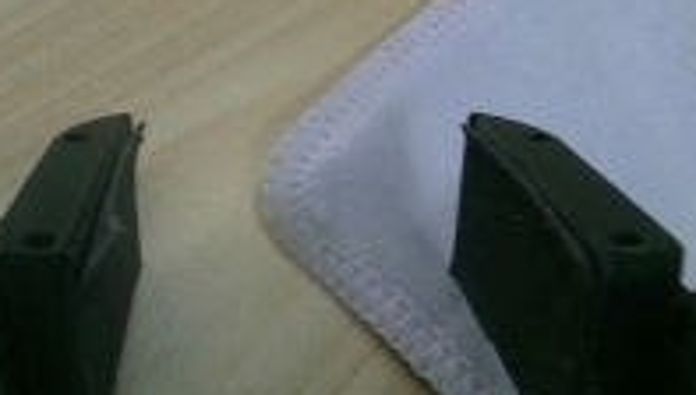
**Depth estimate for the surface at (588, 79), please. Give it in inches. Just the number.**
6.0

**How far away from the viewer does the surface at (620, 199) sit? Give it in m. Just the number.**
0.081

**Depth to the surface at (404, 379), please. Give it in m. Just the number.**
0.120

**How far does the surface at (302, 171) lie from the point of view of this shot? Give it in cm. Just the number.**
12.6

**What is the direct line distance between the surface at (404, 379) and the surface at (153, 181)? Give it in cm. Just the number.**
4.8

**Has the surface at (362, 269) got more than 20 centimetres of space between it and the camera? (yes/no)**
no

